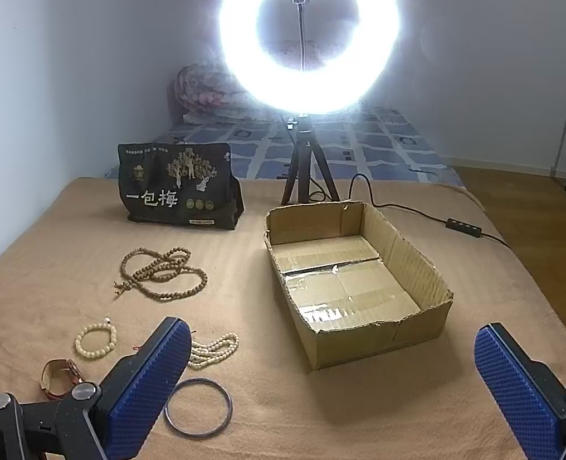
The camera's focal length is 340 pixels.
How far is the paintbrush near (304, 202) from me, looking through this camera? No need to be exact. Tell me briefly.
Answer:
I can't find the paintbrush in this picture.
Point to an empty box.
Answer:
(355, 279)
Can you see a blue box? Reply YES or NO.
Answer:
NO
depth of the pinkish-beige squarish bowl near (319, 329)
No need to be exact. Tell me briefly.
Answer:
I don't see any pinkish-beige squarish bowl in this image.
